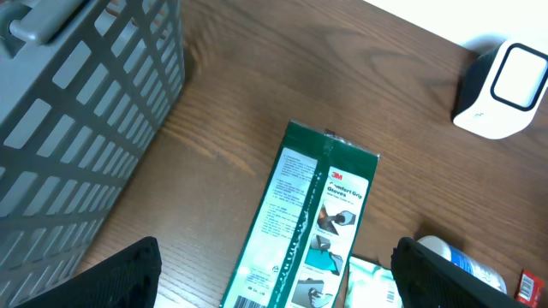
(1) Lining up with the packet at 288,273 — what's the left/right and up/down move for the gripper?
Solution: Right 0.015 m / down 0.211 m.
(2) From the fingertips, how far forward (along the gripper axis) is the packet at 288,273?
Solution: Around 0.172 m.
